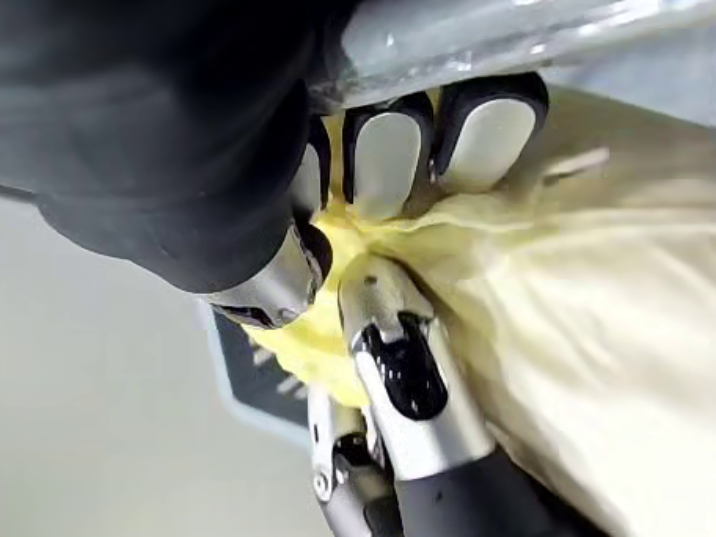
The camera sees the pale husk at (686, 350) at a depth of 107 millimetres.
The spot at pixel (481, 278) is at a depth of 119 millimetres.
Seen from the camera, the spot at pixel (639, 258) lies at a depth of 113 millimetres.
A straight line from the pale husk at (686, 350) to the spot at pixel (402, 250) would be 63 millimetres long.
